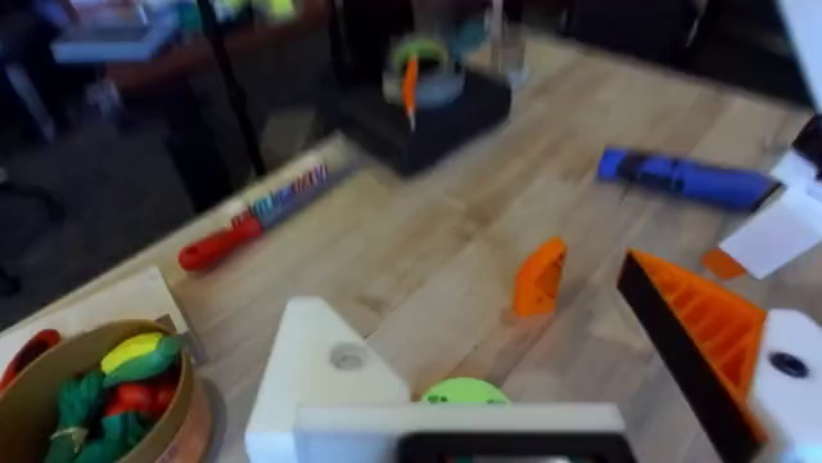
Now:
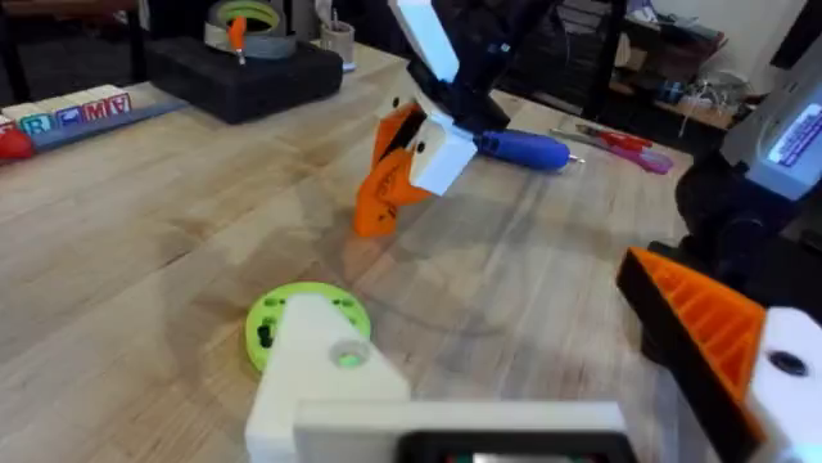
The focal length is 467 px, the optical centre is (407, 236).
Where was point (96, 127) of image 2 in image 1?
[303, 197]
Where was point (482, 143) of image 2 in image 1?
[660, 185]
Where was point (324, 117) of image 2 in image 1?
[491, 157]
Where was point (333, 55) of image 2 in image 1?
[501, 88]
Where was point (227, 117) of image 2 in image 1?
[403, 171]
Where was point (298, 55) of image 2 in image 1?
[464, 97]
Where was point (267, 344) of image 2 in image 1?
hidden
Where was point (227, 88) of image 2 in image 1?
[401, 151]
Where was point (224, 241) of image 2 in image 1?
[398, 321]
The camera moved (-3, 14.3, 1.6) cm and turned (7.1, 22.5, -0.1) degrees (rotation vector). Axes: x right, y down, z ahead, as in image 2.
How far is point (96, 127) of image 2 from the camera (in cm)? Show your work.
Same point in image 1: (303, 197)
Lens distortion: small
Corrected for the turn = (303, 197) rotated by (-7.1, -22.5, 0.1) degrees = (80, 253)
Shift in y = 253 − 127 = 126 px
Pixels from centre = 253 − 236 = 17 px
Depth = (focal length × move down − pixels from centre × move ahead) / shift = (467 × 14.3 − 17 × 1.6) / 126 = (6678.1 − 27.2) / 126 = 6650.9 / 126 = 52.8 cm
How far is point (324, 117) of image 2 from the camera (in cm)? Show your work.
Same point in image 1: (491, 157)
Lens distortion: small
Corrected for the turn = (491, 157) rotated by (-7.1, -22.5, 0.1) degrees = (305, 216)
Shift in y = 216 − 117 = 99 px
Pixels from centre = 216 − 236 = -20 px
Depth = (focal length × move down − pixels from centre × move ahead) / shift = (467 × 14.3 − (-20) × 1.6) / 99 = (6678.1 − (-32)) / 99 = 6710.1 / 99 = 67.8 cm
